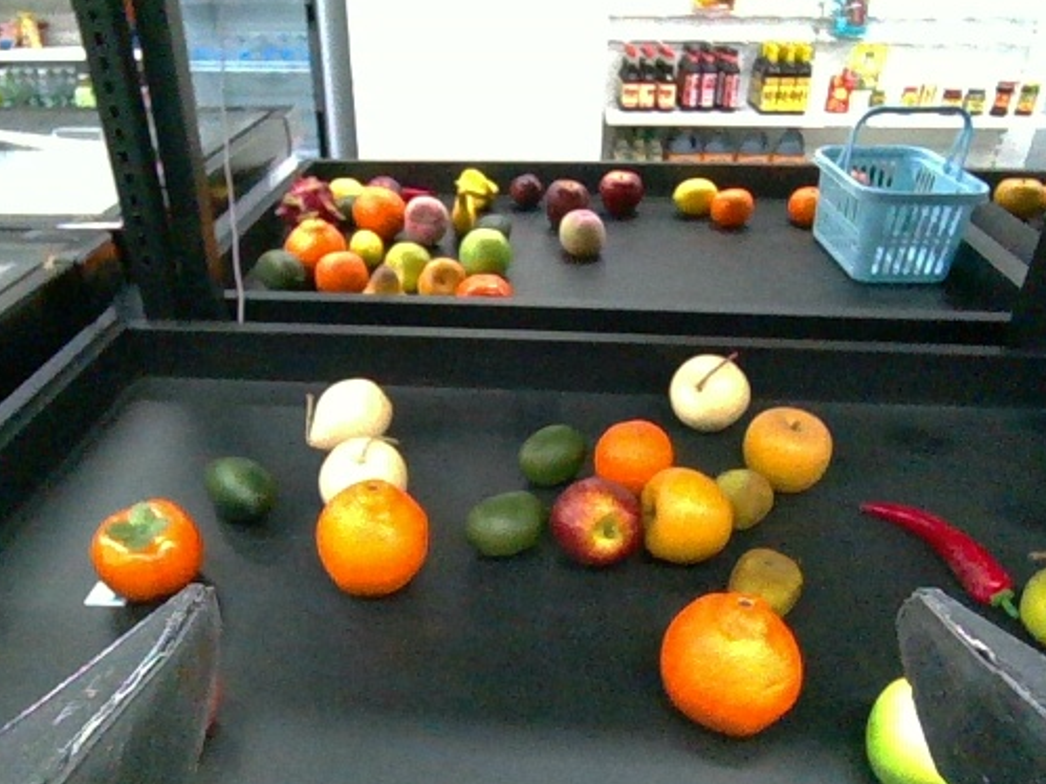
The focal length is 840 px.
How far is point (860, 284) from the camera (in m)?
1.419
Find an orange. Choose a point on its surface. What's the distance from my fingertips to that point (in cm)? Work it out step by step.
Where the fingertips would meet: at (550, 619), depth ≈ 10.0 cm
Orange: at (728, 661), depth ≈ 58.3 cm
Forward = object depth − fingertip depth = 58.3 − 10.0 = 48.3 cm
Right of the fingertips ≈ 16.3 cm
Down from the fingertips ≈ 13.8 cm
Distance = √(forward² + right² + down²) = √(48.3² + 16.3² + 13.8²) = 52.8 cm
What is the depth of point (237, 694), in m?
0.649
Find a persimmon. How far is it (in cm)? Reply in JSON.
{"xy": [147, 550], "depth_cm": 70.2}
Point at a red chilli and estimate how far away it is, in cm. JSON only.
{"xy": [969, 564], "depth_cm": 74.1}
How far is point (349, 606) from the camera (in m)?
0.730
